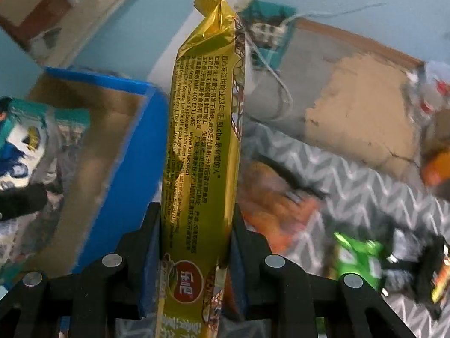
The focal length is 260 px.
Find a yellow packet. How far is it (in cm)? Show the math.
Location: (207, 89)
Edges: (162, 201), (233, 207)
Apparent size = sqrt((233 - 162)^2 + (207 - 201)^2) = 71 px
True size ≈ 2.8 cm
Distance from the camera = focal length * true size / apparent size = 260 * 2.8 / 71 = 10.3 cm
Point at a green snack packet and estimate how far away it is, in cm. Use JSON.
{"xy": [354, 256], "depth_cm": 20.8}
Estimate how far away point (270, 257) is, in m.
0.08
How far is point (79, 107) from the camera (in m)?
0.45
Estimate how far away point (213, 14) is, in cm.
9.9
